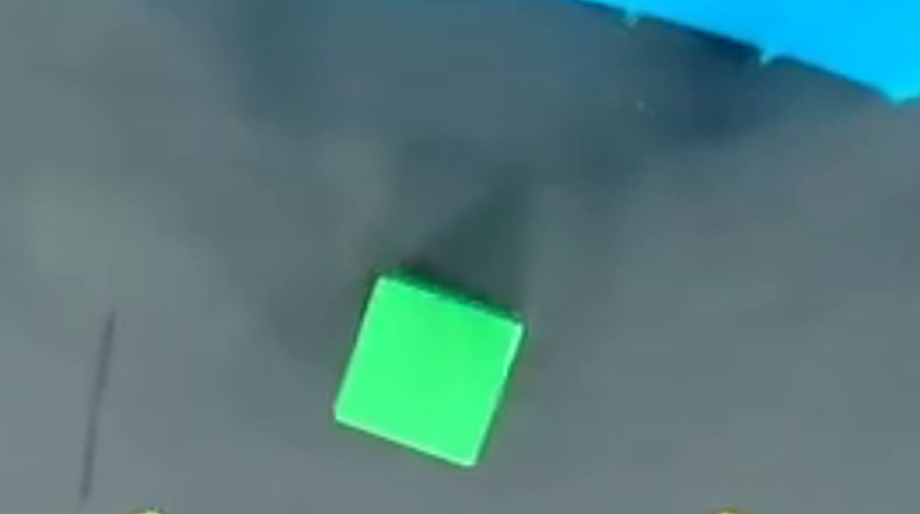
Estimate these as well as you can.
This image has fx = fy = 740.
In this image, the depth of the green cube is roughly 0.142 metres.
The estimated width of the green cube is 0.030 metres.
